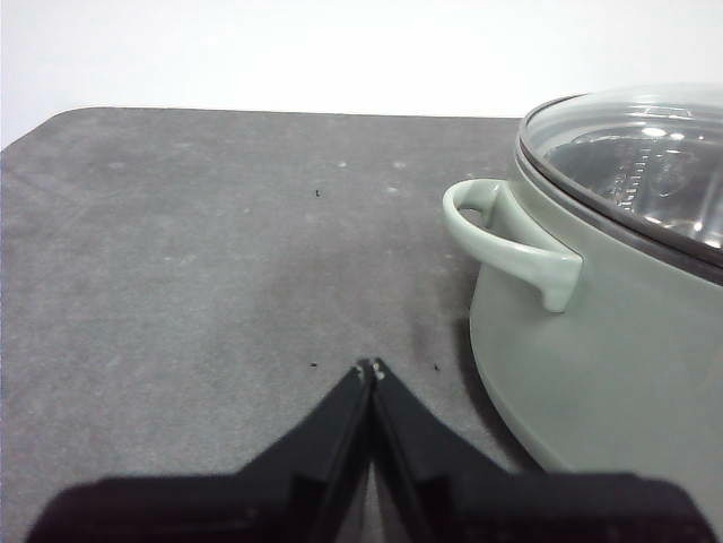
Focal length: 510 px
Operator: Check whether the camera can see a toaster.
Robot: nope
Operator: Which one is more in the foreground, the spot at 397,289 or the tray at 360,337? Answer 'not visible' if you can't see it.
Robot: not visible
Operator: how far away is the sage-green steamer at 598,338 from the camera in this shot
Measure in m. Answer 'not visible' if you can't see it.
Robot: Somewhere near 0.184 m.
Operator: How far does the camera sit from the spot at 621,49? Measure in m.
Robot: About 0.725 m.
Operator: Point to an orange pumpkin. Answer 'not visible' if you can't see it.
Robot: not visible
